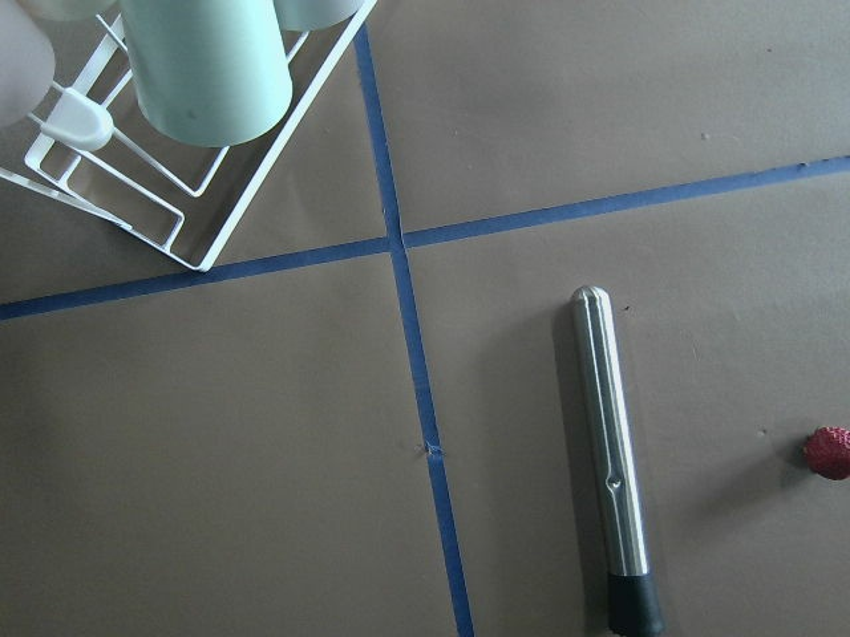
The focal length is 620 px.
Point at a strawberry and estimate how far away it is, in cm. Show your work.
Position in the image: (828, 445)
Edges: (826, 427), (826, 477)
Size in pixels = 477 - 427 = 50 px
True size ≈ 2.9 cm
Distance from the camera = focal length × true size / size in pixels = 620 × 2.9 / 50 = 36.0 cm
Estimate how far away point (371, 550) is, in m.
0.382
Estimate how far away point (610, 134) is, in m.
0.394
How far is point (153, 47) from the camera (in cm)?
25.8
